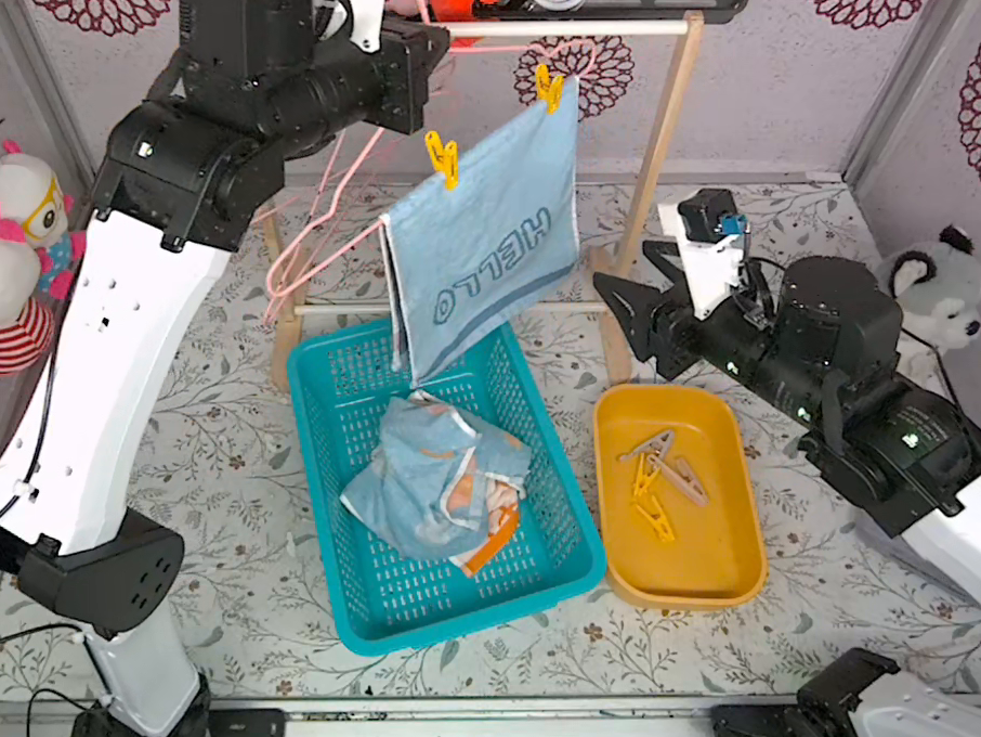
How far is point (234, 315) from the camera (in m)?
1.09
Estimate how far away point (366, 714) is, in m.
0.78
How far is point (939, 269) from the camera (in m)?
0.86
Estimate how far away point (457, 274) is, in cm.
79.3
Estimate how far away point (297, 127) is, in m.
0.49
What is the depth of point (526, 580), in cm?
86.3
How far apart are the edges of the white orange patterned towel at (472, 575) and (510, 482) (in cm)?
10.7
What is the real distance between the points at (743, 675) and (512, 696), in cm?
23.2
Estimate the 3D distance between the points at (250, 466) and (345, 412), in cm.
12.7
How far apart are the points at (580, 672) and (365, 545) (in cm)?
25.5
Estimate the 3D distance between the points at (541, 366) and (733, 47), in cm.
51.7
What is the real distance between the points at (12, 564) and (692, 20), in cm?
67.4
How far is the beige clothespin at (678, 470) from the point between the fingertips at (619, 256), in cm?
36.1
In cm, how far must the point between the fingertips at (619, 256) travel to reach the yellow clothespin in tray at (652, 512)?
36.2
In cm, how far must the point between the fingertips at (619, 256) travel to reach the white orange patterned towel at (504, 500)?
35.0
